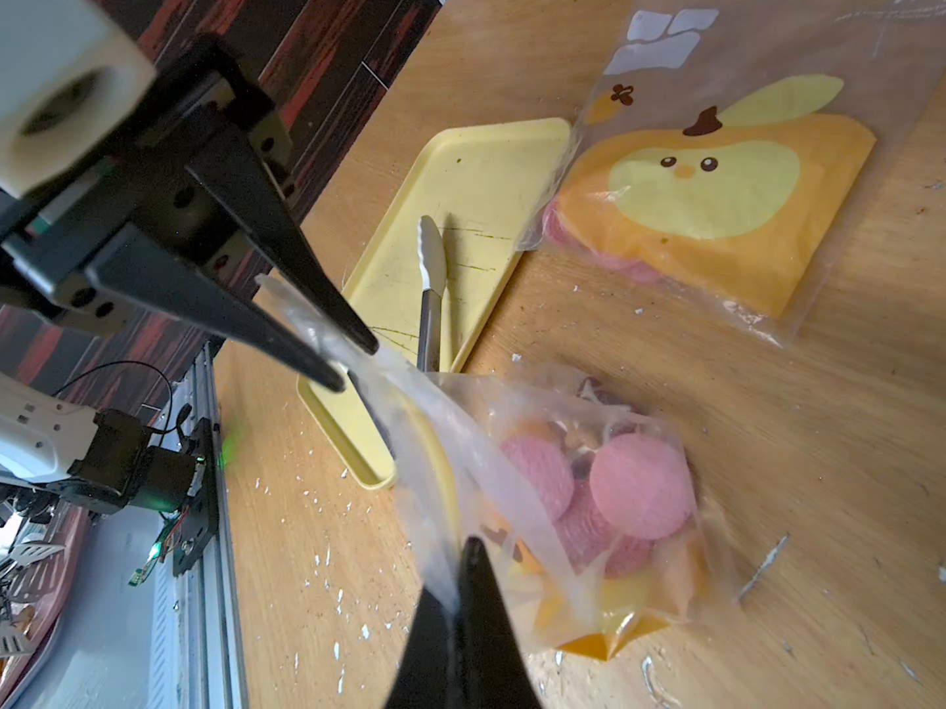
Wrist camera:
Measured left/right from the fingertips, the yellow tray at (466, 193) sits 1.3 centimeters right.
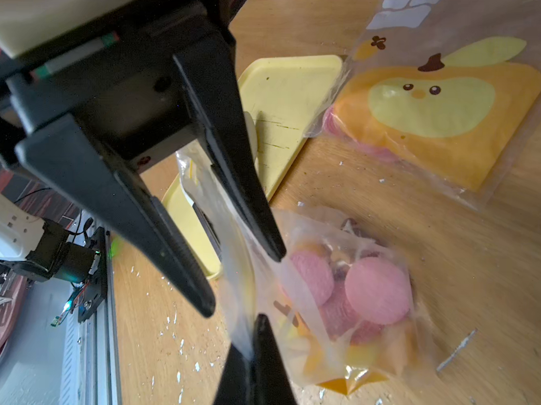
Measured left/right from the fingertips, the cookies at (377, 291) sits 8.3 centimeters right.
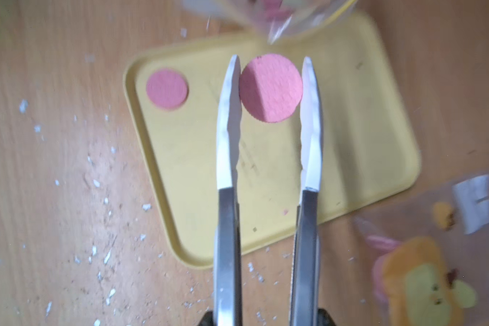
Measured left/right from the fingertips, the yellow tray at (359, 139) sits 12.2 centimeters right.
